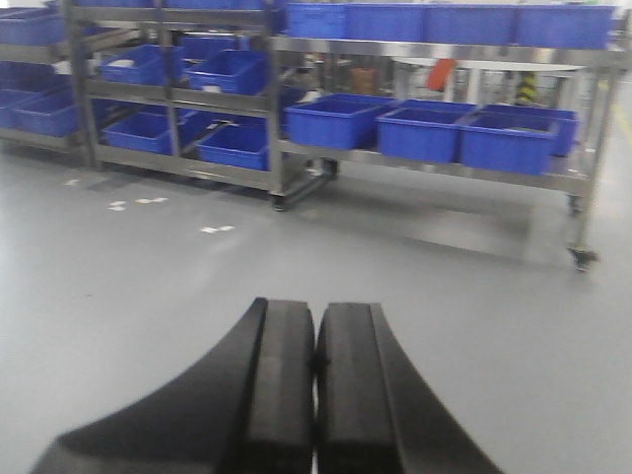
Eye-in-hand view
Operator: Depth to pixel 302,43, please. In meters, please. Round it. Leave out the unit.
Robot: 2.30
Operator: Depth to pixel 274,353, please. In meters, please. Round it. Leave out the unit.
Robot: 0.10
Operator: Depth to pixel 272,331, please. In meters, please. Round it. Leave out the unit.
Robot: 0.11
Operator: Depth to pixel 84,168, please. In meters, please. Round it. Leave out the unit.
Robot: 3.15
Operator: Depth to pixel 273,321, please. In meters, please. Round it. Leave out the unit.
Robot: 0.11
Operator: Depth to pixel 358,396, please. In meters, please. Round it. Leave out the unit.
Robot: 0.08
